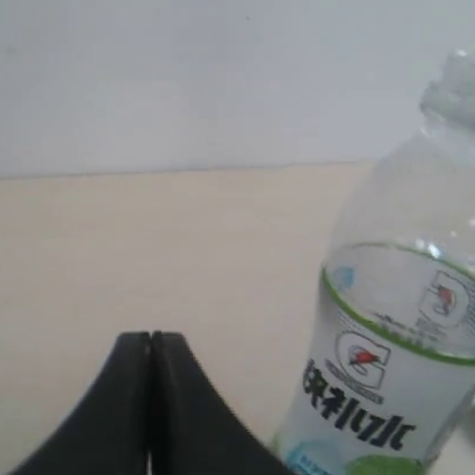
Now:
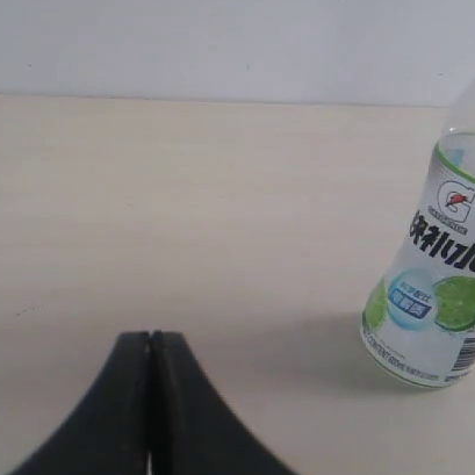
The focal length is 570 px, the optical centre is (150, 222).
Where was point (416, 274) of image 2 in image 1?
[320, 449]
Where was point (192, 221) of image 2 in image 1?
[29, 358]
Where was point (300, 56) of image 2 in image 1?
[152, 125]
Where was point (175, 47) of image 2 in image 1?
[6, 121]
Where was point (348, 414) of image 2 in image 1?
out of view
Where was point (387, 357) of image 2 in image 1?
out of view
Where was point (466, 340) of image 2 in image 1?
out of view
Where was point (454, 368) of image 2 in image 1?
out of view
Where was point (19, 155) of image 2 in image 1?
out of view
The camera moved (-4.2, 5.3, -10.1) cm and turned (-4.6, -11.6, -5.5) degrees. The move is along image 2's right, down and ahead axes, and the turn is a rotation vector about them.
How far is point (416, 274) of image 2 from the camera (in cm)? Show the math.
In image 1: (320, 449)
Lens distortion: small
Without the rotation = (320, 449) rotated by (4.6, 11.6, 5.5) degrees = (425, 435)
Disparity in y = 435 - 274 = 161 px
Pixels from centre = 435 - 222 = 213 px
Depth = (focal length * move down - pixels from centre * move ahead) / disparity = (570 * 5.3 - 213 * (-10.1)) / 161 = (3021 - (-2151.3)) / 161 = 5172.3 / 161 = 32.1 cm
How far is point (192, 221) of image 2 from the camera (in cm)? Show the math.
In image 1: (29, 358)
Lens distortion: small
Without the rotation = (29, 358) rotated by (4.6, 11.6, 5.5) degrees = (137, 302)
Disparity in y = 302 - 221 = 81 px
Pixels from centre = 302 - 222 = 80 px
Depth = (focal length * move down - pixels from centre * move ahead) / disparity = (570 * 5.3 - 80 * (-10.1)) / 81 = (3021 - (-808)) / 81 = 3829 / 81 = 47.3 cm
